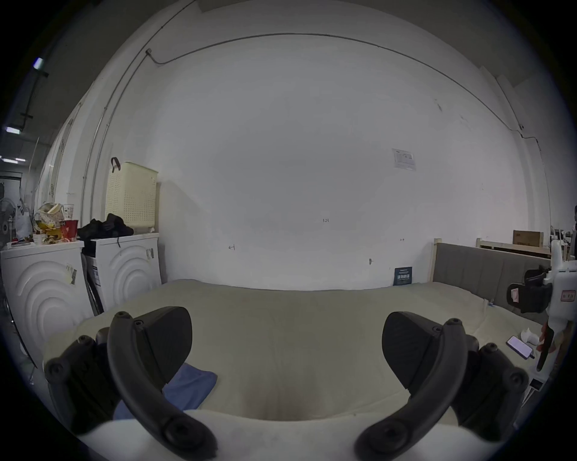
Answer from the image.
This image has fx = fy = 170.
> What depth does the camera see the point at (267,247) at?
114.1 cm, roughly.
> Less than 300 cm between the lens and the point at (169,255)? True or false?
True
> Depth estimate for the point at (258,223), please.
Its depth is about 113.8 cm.
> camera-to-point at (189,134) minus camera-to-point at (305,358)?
About 69.1 cm further away.
